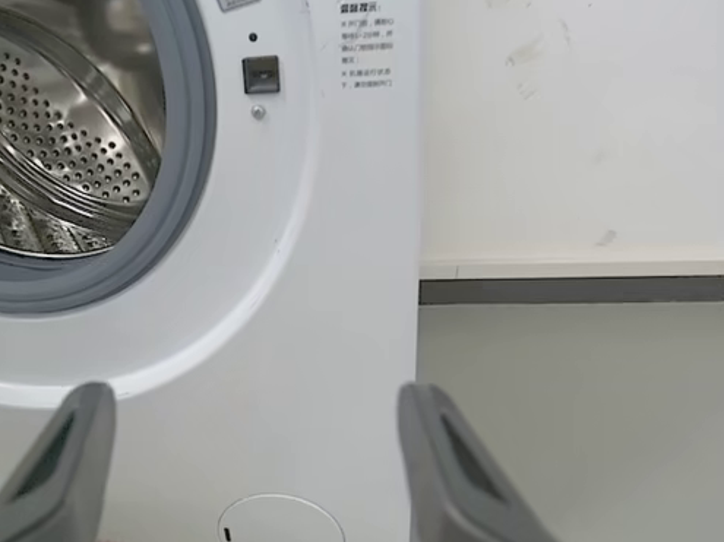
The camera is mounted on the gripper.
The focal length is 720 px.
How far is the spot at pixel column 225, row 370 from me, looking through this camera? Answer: About 538 mm.
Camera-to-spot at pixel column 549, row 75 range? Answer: About 1039 mm.
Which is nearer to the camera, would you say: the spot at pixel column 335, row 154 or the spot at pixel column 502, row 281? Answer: The spot at pixel column 335, row 154.
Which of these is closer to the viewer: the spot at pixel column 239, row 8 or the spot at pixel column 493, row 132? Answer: The spot at pixel column 239, row 8.
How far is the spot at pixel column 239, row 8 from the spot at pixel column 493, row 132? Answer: About 677 mm.
